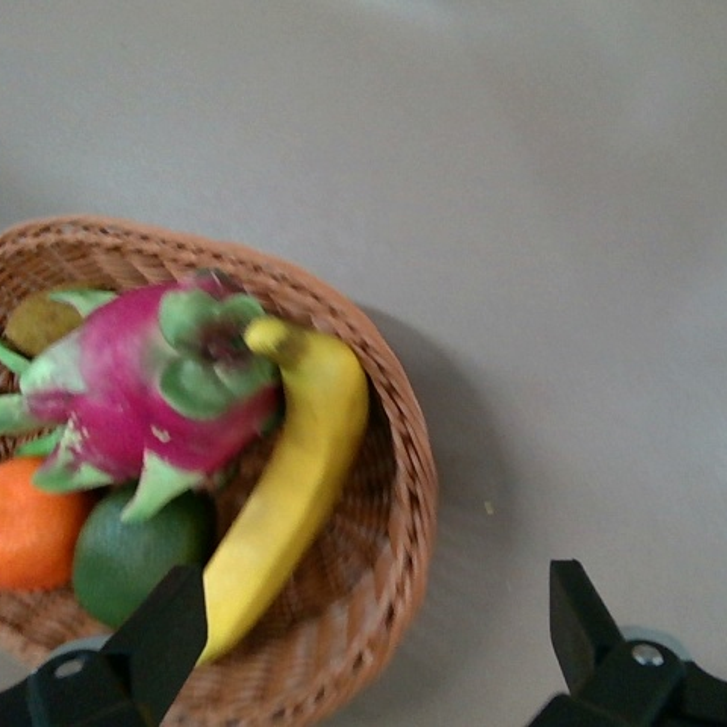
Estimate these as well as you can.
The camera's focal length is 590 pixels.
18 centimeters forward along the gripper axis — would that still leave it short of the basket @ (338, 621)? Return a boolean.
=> False
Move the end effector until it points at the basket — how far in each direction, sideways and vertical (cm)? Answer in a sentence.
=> Aligning the claw with the basket in the gripper frame takes 2.6 centimeters to the left and 7.6 centimeters down.
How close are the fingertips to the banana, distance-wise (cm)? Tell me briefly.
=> Distance from the fingertips to the banana: 13.4 centimeters.
